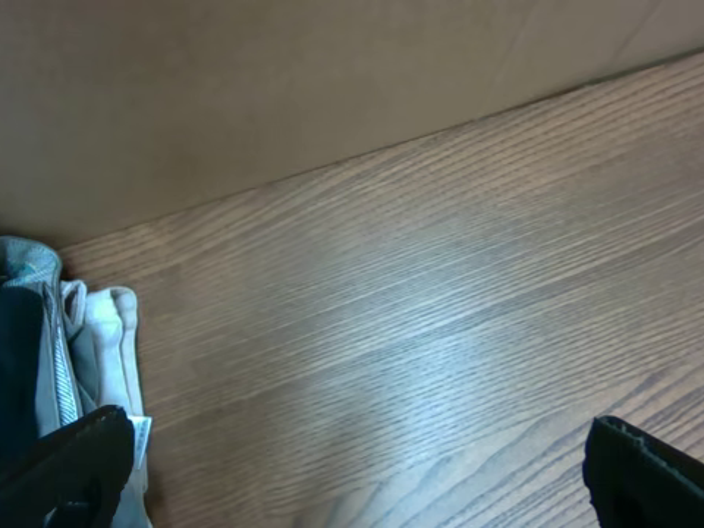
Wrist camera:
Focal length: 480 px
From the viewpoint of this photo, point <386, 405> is 36.2cm away.
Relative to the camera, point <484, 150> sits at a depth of 42.5cm.
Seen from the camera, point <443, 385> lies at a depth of 36.6cm.
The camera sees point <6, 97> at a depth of 22.0cm.
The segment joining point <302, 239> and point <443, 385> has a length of 16.3cm.
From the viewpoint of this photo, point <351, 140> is 38.3cm away.
